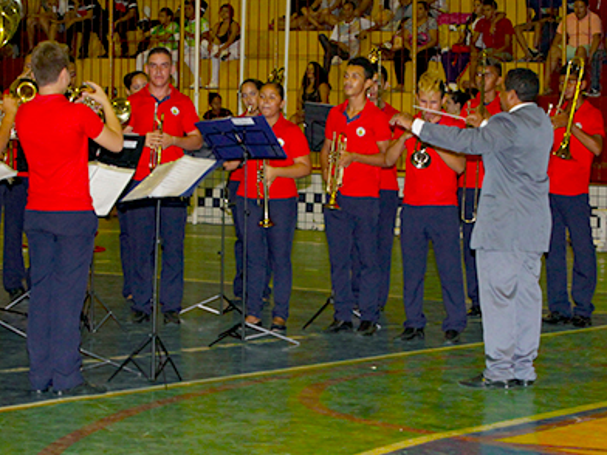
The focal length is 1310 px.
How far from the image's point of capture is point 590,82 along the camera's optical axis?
1953 cm

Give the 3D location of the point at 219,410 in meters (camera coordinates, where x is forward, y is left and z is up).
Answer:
(7.54, 0.49, -1.06)

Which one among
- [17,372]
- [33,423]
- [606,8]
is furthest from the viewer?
[606,8]

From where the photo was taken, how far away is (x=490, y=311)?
8.36 m

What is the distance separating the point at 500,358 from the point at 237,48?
14.3 metres

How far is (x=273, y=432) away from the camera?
7.03 meters

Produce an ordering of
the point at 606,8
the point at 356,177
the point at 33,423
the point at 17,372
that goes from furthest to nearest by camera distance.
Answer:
the point at 606,8, the point at 356,177, the point at 17,372, the point at 33,423

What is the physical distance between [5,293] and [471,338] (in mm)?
4732

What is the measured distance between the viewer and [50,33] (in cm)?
2244

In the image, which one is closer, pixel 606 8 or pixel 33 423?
pixel 33 423

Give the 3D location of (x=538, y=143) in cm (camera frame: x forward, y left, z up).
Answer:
(826, -147, 53)

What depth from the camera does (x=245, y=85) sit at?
1057 cm

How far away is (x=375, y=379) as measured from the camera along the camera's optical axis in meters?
8.55

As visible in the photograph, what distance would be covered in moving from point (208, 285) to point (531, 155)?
5561 millimetres

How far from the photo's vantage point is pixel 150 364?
8761 millimetres

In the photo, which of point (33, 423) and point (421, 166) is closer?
point (33, 423)

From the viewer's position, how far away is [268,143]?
9.20m

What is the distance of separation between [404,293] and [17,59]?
609 inches

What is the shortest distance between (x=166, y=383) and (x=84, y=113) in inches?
72.5

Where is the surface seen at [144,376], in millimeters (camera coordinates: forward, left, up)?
(8479, 1033, -973)

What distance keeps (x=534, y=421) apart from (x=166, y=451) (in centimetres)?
215

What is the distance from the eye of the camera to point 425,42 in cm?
2013

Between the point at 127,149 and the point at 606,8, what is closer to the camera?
the point at 127,149
